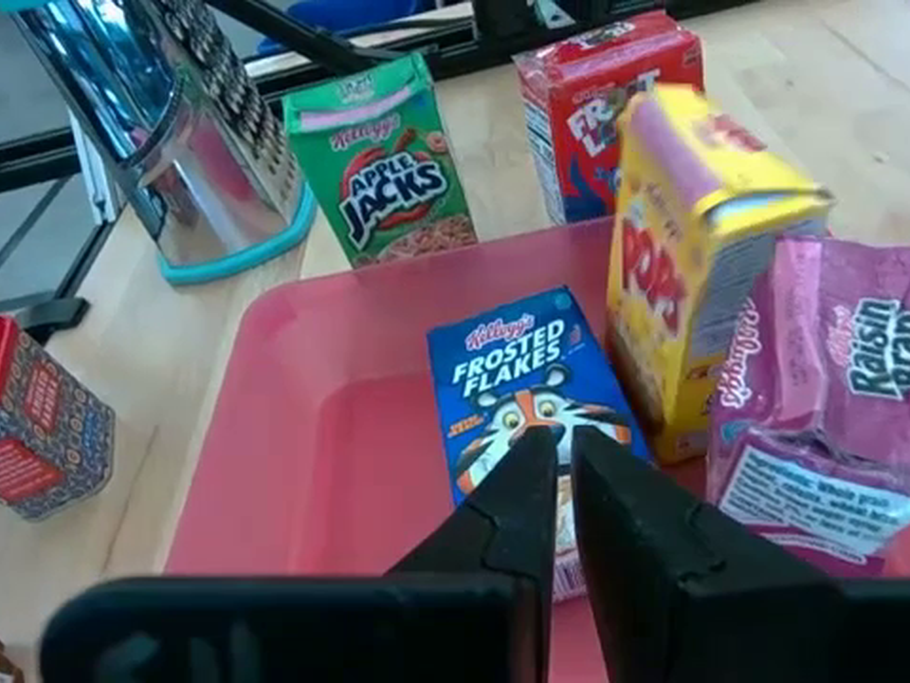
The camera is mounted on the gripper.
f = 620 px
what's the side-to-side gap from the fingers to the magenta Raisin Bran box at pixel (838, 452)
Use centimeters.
right by 5.8 cm
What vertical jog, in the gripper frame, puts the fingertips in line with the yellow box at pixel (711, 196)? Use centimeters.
up by 3.5 cm
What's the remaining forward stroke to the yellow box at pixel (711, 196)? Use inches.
3.0 in
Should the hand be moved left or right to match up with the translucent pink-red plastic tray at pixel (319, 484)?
left
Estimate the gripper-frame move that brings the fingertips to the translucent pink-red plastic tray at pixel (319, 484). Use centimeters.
left by 9.5 cm, down by 10.7 cm and forward by 15.1 cm
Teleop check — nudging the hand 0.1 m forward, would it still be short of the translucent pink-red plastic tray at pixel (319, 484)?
yes
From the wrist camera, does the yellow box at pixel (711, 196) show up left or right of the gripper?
right
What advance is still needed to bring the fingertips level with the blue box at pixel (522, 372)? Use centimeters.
14.0 cm
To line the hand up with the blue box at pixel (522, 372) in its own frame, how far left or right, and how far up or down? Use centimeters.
left by 0.1 cm and down by 4.5 cm
